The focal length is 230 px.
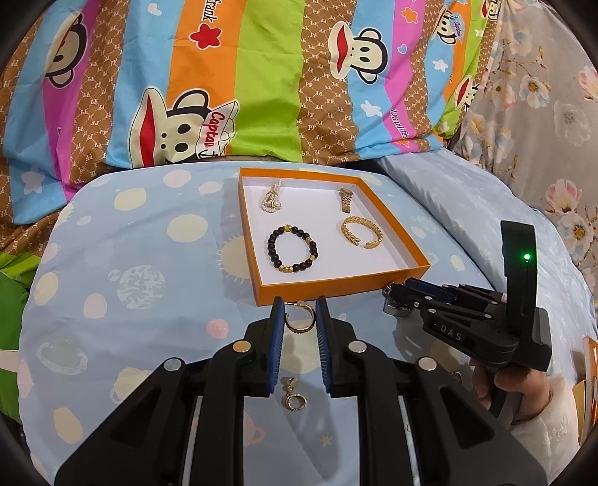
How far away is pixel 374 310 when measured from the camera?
224 mm

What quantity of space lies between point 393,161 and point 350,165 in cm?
10.6

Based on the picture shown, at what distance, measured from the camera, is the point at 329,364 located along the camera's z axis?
73 mm

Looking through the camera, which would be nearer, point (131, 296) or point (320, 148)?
point (131, 296)

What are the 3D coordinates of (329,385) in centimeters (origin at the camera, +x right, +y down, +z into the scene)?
(1.0, 4.7, 6.5)

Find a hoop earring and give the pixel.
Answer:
(299,318)

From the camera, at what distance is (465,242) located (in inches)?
13.76

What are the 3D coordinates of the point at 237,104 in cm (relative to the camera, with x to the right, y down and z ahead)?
(-11.7, -26.4, 37.2)

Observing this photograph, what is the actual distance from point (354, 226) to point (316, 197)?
77 millimetres

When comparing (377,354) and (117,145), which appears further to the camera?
(117,145)

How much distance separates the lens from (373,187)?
1.429 ft

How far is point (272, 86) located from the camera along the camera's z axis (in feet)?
1.27

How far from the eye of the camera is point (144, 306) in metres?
0.17

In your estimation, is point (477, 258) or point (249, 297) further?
point (477, 258)

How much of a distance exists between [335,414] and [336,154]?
49.0cm

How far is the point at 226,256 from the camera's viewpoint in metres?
0.23

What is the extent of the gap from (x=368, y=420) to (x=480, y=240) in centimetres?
45.4

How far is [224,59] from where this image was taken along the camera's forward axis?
326 millimetres
